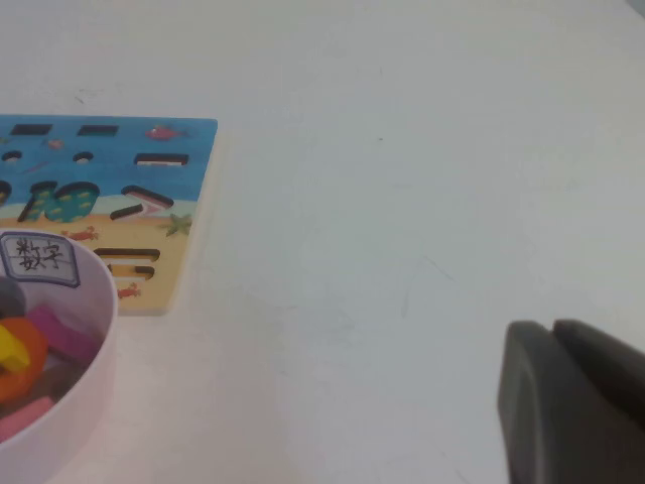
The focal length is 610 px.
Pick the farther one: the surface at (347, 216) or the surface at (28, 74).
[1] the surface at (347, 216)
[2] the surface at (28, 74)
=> [2]
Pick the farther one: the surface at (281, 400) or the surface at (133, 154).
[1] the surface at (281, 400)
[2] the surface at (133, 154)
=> [2]
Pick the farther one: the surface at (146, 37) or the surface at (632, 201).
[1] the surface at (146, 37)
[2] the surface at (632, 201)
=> [1]
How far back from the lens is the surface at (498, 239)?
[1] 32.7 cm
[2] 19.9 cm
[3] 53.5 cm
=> [1]
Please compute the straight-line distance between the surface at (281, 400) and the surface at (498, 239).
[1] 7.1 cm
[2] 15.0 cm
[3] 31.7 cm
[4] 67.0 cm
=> [2]
